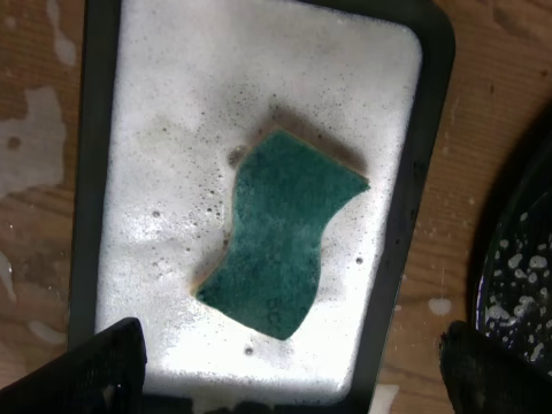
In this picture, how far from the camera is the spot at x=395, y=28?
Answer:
21.6 centimetres
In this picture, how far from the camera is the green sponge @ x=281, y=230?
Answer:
22.4 centimetres
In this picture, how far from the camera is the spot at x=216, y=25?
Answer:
21.0 centimetres
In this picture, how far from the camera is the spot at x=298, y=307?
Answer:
23.4 centimetres
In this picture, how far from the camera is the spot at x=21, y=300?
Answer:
24.7 centimetres
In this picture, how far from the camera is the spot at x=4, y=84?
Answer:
21.9 centimetres
